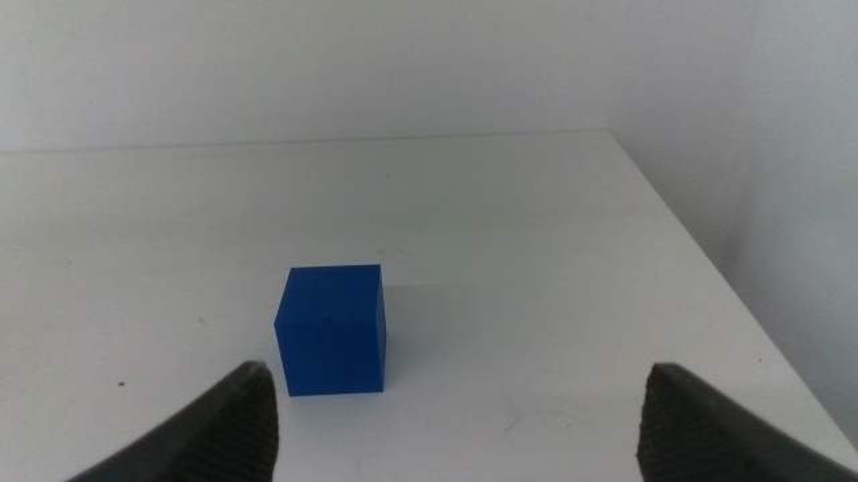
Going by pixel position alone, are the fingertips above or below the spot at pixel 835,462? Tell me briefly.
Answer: The fingertips appear above the spot at pixel 835,462 in the 2D image.
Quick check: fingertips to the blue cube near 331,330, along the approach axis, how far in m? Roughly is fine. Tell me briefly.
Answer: It's 0.16 m.
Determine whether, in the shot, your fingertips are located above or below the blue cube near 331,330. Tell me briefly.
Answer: In the shot, the fingertips are below the blue cube near 331,330.
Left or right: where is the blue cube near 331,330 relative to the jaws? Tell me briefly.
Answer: It's left for the blue cube near 331,330.
